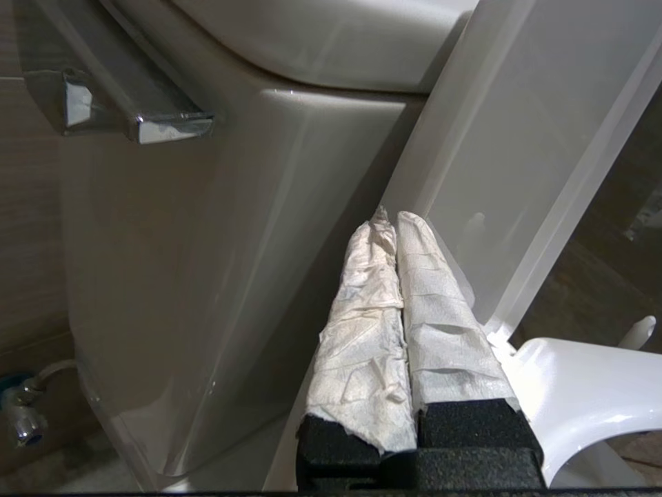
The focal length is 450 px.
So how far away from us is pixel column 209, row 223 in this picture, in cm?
16.1 cm or so.
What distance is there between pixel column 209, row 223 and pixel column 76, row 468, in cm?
Roughly 72.5 cm in a straight line.
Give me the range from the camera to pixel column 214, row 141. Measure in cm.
About 14.4 cm.
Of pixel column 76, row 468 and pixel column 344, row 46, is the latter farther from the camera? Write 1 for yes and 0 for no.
0
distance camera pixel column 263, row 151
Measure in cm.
The camera is 13.0 cm from pixel column 263, row 151.
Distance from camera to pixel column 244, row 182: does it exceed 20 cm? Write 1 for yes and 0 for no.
0
